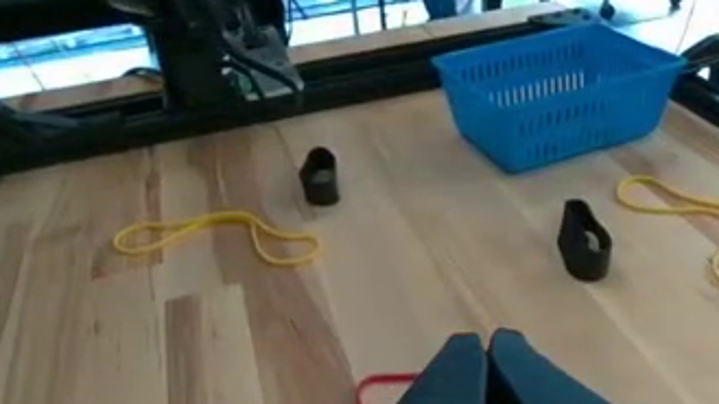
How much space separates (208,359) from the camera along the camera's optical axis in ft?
1.205

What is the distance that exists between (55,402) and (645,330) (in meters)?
0.293

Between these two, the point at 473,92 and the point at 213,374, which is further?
the point at 473,92

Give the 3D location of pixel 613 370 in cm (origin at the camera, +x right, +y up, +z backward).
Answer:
(12.0, -8.0, -32.3)

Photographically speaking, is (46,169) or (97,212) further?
(46,169)

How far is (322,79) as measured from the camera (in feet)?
2.117

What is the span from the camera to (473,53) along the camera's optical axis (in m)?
0.546

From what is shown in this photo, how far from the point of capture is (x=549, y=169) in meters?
0.489

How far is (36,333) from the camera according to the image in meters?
0.404

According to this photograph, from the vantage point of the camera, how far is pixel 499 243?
1.384 feet

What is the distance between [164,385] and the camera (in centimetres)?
35.4

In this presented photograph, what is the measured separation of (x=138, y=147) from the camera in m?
0.600

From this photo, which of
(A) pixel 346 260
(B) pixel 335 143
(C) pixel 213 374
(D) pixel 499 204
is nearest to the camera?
(C) pixel 213 374

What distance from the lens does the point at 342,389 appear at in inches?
13.23

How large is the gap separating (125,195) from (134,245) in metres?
0.074

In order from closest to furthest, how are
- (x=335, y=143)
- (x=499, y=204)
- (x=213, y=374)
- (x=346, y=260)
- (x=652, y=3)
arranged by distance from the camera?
(x=213, y=374) < (x=346, y=260) < (x=499, y=204) < (x=335, y=143) < (x=652, y=3)

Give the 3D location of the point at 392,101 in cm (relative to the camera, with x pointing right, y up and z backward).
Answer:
(3.0, 8.7, -62.3)

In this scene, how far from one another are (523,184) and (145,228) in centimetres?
25.6

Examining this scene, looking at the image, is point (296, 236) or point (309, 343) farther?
point (296, 236)

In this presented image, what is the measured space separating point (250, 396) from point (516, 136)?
0.244 meters

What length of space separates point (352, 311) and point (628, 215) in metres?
0.184

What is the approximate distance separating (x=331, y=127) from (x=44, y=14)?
453mm

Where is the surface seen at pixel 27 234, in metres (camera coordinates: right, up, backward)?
(-0.223, -0.023, -0.499)
